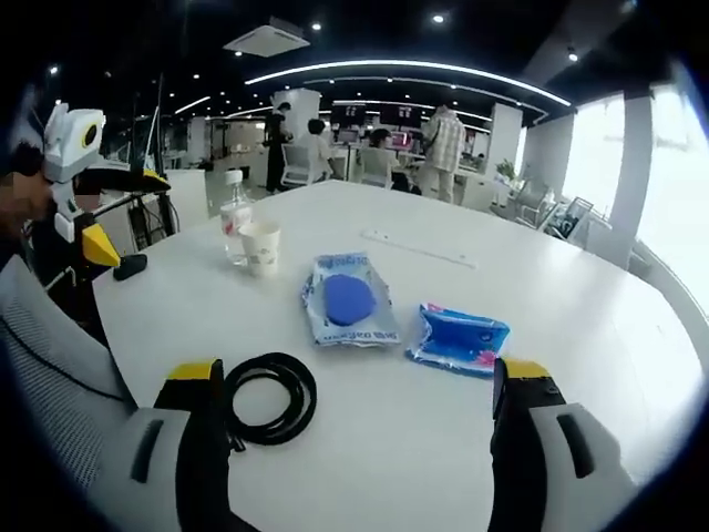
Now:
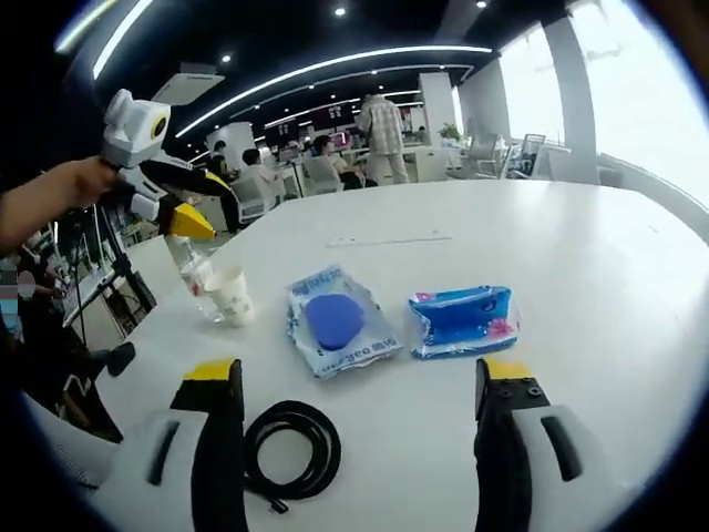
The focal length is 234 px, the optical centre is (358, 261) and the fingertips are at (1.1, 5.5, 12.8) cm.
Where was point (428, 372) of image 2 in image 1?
[416, 373]
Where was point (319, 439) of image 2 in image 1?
[298, 395]
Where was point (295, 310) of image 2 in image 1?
[314, 279]
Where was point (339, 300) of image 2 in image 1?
[357, 285]
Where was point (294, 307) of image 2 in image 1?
[315, 276]
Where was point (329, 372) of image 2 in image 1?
[329, 341]
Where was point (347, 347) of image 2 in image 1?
[351, 326]
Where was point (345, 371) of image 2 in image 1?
[344, 345]
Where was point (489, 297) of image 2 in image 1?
[489, 328]
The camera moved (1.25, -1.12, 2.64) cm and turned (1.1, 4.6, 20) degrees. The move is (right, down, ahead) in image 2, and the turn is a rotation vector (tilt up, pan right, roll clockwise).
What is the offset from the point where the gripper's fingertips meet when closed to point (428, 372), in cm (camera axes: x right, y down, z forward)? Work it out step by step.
Match in image 1: (416, 373)
Lens distortion: too large to triangulate
Depth by eye ≈ 22.6 cm
Right of the camera ≈ 7.6 cm
Down from the camera ≈ 12.1 cm
From the fingertips = (right, down, depth) − fingertips = (7.6, 12.1, 22.6) − (1.1, 5.5, 12.8) = (6.5, 6.6, 9.8) cm
Between the fingers? no
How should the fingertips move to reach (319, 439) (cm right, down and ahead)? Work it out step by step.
Match in image 1: (298, 395)
Lens distortion: too large to triangulate
Depth by eye ≈ 17.0 cm
Right of the camera ≈ -3.6 cm
Down from the camera ≈ 16.7 cm
From the fingertips = (right, down, depth) − fingertips = (-3.6, 16.7, 17.0) − (1.1, 5.5, 12.8) = (-4.7, 11.2, 4.2) cm
Between the fingers? no
